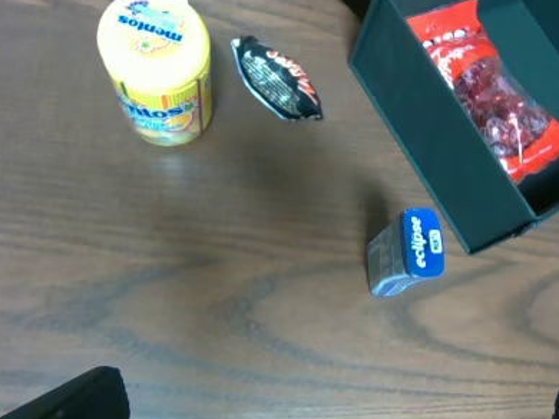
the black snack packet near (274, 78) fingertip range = 28.1 centimeters
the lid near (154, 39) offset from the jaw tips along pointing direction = 18.5 centimeters
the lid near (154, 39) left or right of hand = left
